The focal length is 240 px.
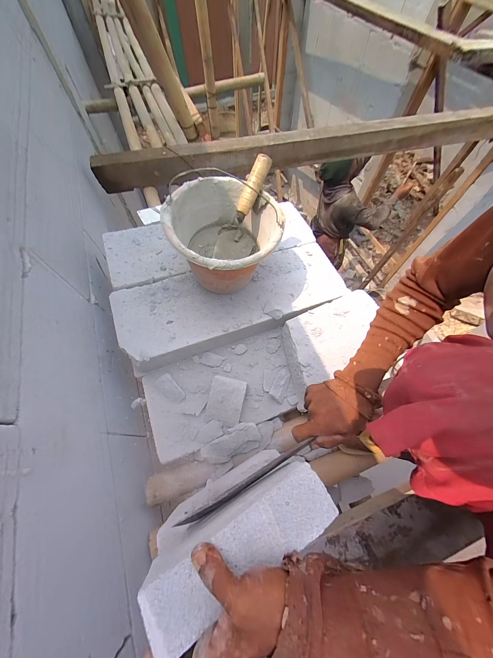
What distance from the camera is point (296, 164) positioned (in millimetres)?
1092

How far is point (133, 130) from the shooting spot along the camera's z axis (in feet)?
4.00

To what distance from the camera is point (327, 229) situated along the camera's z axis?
2.21m

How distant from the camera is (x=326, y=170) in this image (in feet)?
5.94

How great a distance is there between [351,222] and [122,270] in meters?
1.89

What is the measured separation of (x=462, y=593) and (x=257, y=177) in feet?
2.11

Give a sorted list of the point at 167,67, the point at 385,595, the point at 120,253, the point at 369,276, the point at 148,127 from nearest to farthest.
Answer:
the point at 385,595 → the point at 120,253 → the point at 167,67 → the point at 148,127 → the point at 369,276

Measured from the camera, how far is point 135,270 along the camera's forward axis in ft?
1.96

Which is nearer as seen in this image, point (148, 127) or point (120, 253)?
point (120, 253)

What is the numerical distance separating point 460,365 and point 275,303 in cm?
42.0

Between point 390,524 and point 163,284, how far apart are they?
0.72m

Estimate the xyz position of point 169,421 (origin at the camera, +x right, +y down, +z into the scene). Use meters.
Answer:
(-0.170, 0.204, 0.516)

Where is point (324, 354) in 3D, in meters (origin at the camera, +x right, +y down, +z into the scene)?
(0.179, 0.058, 0.537)

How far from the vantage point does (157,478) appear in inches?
19.89

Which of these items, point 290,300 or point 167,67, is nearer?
point 290,300

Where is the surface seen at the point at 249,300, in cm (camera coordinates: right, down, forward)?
(0.8, -7.1, 59.5)

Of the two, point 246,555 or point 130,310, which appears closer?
point 246,555

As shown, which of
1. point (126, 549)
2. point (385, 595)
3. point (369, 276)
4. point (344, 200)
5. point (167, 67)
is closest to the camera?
point (385, 595)

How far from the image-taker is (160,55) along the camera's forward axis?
32.87 inches

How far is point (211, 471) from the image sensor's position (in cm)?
50.1

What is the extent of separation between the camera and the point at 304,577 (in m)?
0.20

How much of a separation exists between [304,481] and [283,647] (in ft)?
0.38

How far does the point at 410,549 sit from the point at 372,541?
0.241 feet
